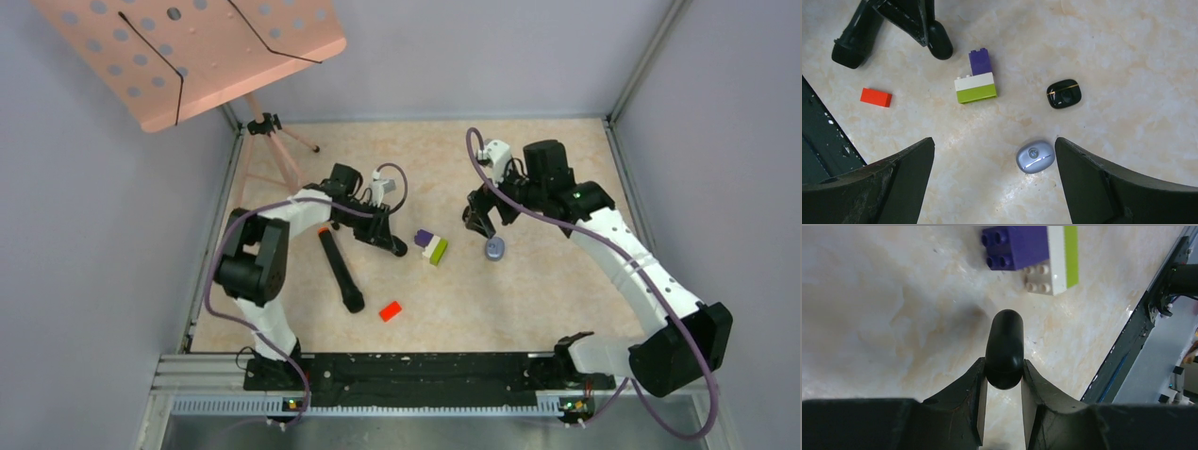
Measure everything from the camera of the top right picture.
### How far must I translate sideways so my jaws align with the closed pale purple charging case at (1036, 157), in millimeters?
61 millimeters to the right

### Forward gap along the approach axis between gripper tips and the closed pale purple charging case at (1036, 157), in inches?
2.8 inches

